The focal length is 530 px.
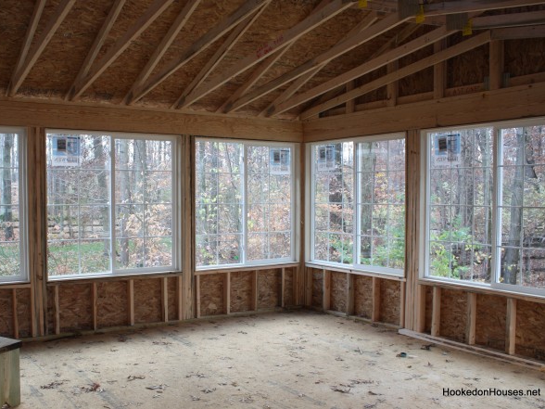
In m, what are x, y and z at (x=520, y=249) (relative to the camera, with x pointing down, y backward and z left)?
(0.44, -5.23, -2.46)

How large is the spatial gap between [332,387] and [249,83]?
3710 mm

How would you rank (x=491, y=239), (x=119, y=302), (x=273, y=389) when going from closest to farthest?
(x=273, y=389) → (x=491, y=239) → (x=119, y=302)

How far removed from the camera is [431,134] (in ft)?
20.0

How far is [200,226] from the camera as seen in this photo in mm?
6967

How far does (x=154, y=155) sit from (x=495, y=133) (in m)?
4.00

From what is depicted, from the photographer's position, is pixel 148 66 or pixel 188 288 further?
pixel 188 288

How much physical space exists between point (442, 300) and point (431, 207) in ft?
3.52

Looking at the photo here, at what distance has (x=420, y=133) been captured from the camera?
6120 millimetres

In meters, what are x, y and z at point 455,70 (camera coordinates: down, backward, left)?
(-1.48, -5.83, -2.03)

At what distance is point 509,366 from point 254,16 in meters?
4.15

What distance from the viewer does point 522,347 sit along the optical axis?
5230 millimetres

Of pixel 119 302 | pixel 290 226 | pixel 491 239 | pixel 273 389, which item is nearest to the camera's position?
pixel 273 389

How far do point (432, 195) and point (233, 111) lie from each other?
9.18 feet

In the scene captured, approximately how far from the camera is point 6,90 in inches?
223

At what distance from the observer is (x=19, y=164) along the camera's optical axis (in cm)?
592

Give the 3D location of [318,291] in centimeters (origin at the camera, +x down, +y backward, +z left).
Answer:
(126, -761, -66)

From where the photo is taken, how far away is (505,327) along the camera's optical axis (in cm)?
536

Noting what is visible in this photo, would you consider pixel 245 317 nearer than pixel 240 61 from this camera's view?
No

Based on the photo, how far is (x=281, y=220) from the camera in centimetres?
762

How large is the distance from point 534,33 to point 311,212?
374 centimetres

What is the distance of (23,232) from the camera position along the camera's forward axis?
5.94 meters

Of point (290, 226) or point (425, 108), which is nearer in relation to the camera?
point (425, 108)
